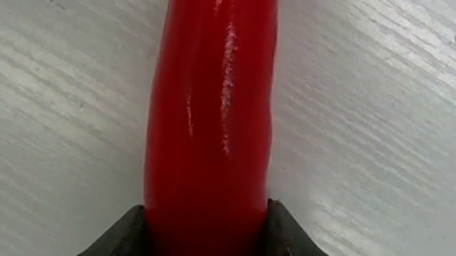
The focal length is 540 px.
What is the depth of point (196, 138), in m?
0.12
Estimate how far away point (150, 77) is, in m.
0.14
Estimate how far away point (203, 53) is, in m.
0.11
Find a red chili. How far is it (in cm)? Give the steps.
Position in the image: (211, 123)
Opposite edges: (157, 69), (271, 90)
Span in the image = √((271 - 157)² + (90 - 69)²) = 116 px
Actual span ≈ 2.6 cm
Depth = focal length · actual span / span in the image = 540 · 2.6 / 116 = 12.1 cm
